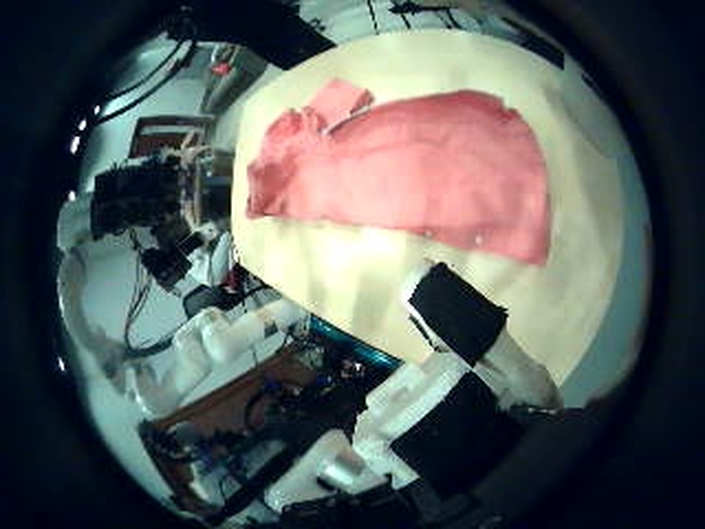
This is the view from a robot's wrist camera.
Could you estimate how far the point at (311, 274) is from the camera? 16.8 inches.
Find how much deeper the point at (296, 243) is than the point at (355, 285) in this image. 3.1 inches.
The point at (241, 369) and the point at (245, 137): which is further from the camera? The point at (241, 369).
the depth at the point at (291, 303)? 20.5 inches.
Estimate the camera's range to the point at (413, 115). 7.7 inches.
